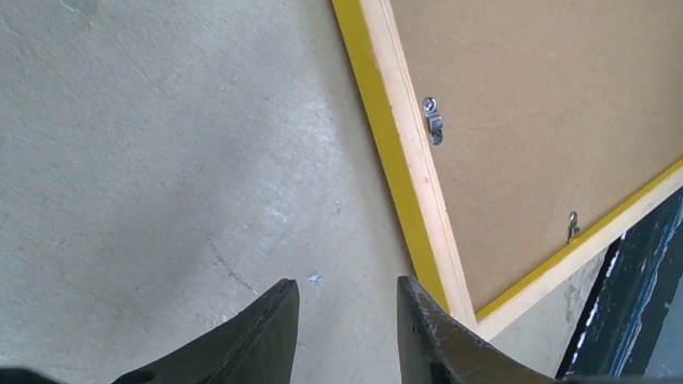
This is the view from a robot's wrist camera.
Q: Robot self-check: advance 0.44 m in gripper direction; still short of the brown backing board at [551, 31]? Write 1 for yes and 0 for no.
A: 0
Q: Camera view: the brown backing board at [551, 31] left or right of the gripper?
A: Right
